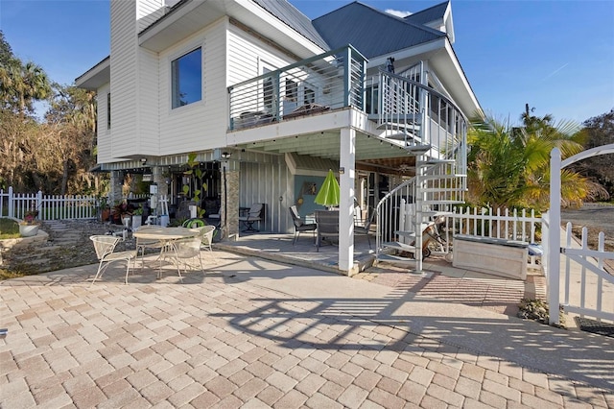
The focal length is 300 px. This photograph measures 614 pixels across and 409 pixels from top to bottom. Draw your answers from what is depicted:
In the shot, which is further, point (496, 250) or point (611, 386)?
point (496, 250)

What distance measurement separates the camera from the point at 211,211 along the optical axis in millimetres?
13938

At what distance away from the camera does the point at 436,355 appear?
2.94 meters

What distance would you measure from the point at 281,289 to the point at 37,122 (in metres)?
27.5

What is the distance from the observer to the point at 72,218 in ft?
49.1

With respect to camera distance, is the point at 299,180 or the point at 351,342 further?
the point at 299,180

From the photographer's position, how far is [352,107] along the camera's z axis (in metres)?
5.78

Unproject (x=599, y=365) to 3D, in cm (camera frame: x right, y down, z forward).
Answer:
(269, 148, 277)

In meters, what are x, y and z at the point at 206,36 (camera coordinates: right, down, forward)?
(-2.84, -4.78, 8.54)

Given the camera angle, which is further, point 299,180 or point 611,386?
point 299,180

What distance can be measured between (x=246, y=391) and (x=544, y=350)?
9.70 ft

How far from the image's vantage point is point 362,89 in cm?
625

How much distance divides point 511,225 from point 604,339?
274 inches

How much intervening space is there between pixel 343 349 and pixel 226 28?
8.29 meters

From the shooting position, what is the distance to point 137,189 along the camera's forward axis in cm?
1744

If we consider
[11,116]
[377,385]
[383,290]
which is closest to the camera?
[377,385]

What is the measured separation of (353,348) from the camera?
120 inches

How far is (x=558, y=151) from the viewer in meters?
3.72

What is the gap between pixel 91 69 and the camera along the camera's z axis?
42.0 feet

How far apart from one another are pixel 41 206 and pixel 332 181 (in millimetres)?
14989

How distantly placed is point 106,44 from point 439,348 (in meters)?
17.5

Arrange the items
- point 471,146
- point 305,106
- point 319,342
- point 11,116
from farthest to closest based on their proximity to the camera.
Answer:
point 11,116
point 471,146
point 305,106
point 319,342

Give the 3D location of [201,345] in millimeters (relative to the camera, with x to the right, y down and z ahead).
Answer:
(-1080, 1445, 3094)
